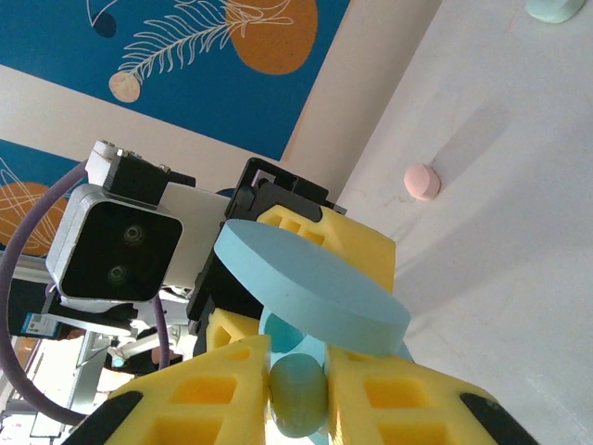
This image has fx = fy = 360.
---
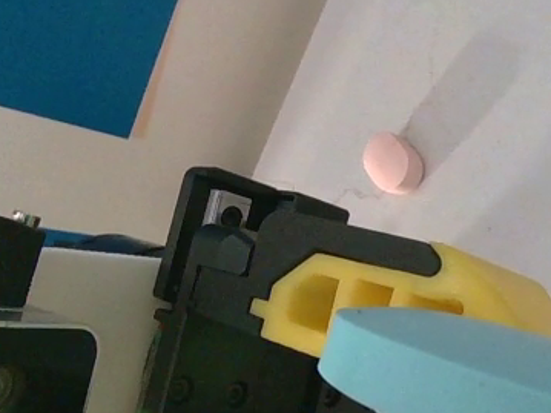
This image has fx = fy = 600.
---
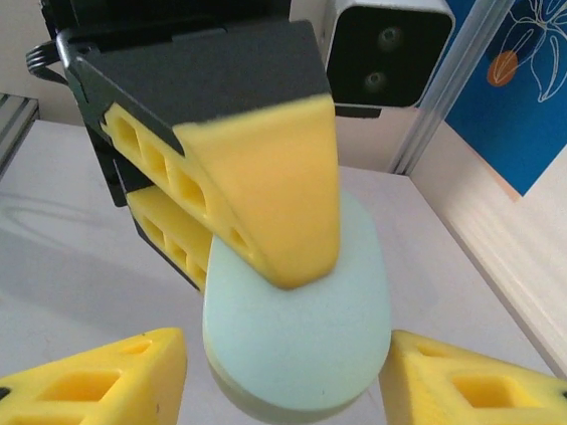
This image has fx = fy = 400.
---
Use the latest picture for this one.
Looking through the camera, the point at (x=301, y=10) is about 137 mm away.
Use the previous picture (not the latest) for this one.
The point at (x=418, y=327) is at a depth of 71 mm.
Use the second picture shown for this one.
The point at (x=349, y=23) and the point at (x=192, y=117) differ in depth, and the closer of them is the point at (x=349, y=23).
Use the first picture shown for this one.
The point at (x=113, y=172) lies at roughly 147 mm from the camera.
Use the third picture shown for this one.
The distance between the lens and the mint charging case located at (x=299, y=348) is 79 mm.
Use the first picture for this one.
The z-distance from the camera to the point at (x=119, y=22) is 567 mm.
